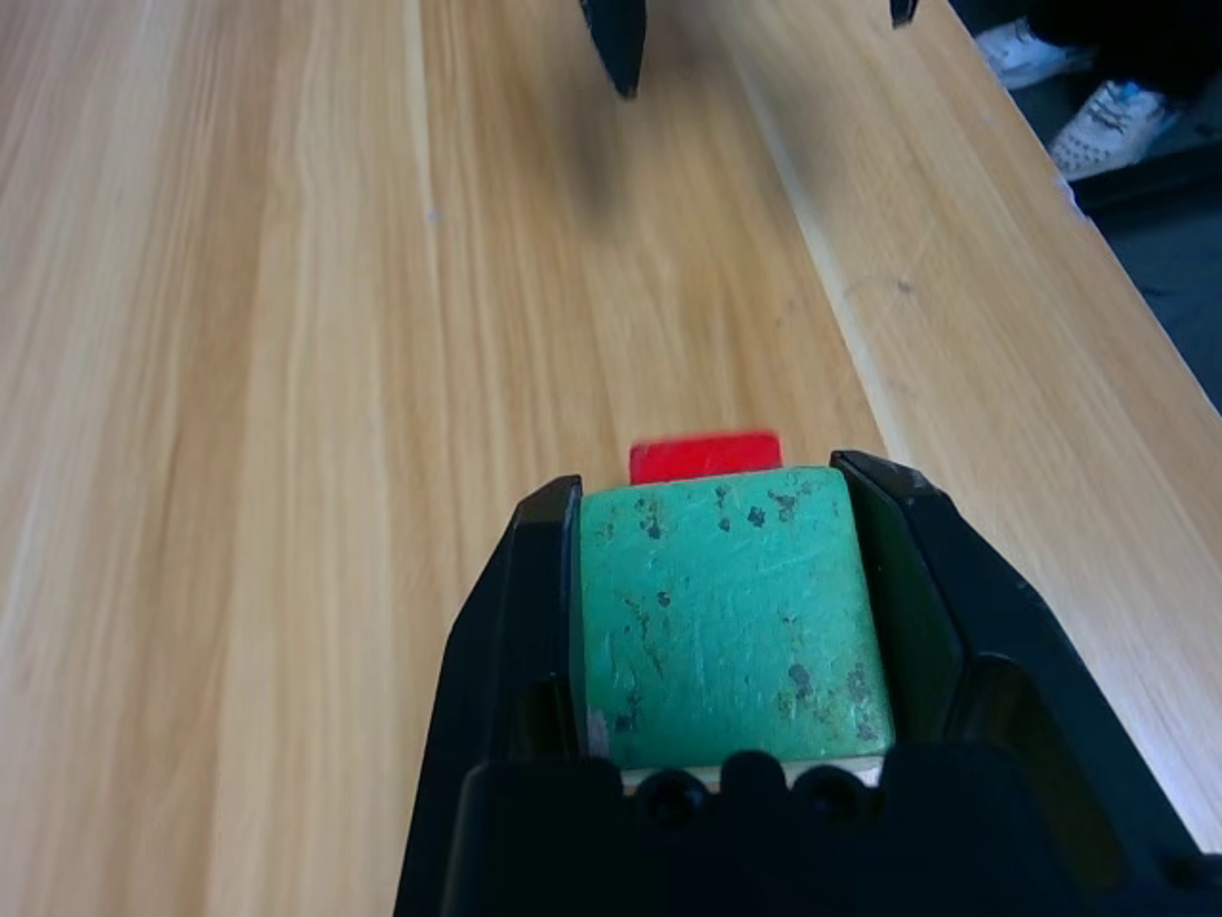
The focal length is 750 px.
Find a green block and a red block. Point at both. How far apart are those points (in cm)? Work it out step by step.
Green block: at (732, 640), depth: about 10.3 cm
Red block: at (722, 453), depth: about 19.3 cm
Offset across the image: about 2.9 cm
Depth offset = 19.3 - 10.3 = 9.0 cm
Distance = sqrt(offset across the image^2 + depth offset^2) = sqrt(2.9^2 + 9.0^2) = 9.5 cm
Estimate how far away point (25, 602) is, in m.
0.258
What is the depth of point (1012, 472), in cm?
21.7
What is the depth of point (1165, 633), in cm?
19.0
